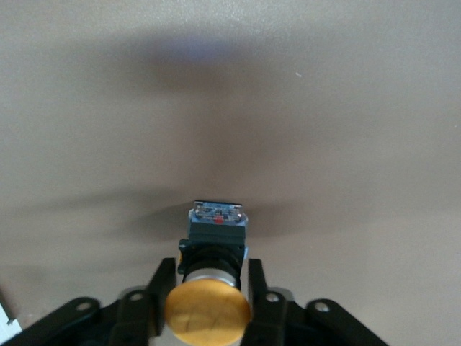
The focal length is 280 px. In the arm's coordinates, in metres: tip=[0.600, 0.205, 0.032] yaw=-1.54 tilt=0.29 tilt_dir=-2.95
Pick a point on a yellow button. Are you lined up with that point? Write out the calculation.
Yellow button: pixel (209, 285)
Where the gripper would land: (213, 238)
Error right in the picture ≈ -0.001 m
Error up in the picture ≈ 0.028 m (measured in the arm's xy plane; from this camera angle, the point appears below the landing spot)
Picture right, in the arm's axes = (cos(yaw), sin(yaw)) = (cos(-1.54), sin(-1.54)) = (0.031, -1.000)
Picture up, in the arm's axes = (-sin(yaw), cos(yaw)) = (1.000, 0.031)
Move = error right * picture right + error up * picture up = -0.001 * (0.031, -1.000) + 0.028 * (1.000, 0.031) = (0.028, 0.002) m
Goal = tip + move = (0.600, 0.205) + (0.028, 0.002) = (0.628, 0.207) m
Length of the move = sqrt(0.028^2 + 0.002^2) = 0.028 m
Lined up (within 0.02 m)? 0.028 >= 0.02, so no
